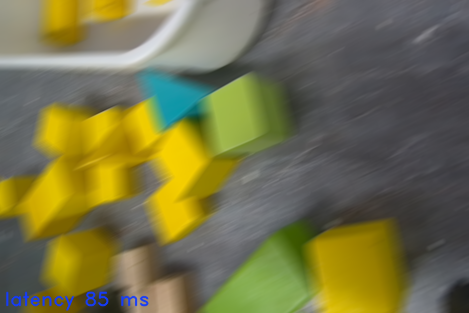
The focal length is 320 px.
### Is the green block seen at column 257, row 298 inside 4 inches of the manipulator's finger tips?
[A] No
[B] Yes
[B] Yes

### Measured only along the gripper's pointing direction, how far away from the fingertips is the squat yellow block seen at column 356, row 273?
1 inch

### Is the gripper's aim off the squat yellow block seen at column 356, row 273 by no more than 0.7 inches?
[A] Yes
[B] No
[B] No

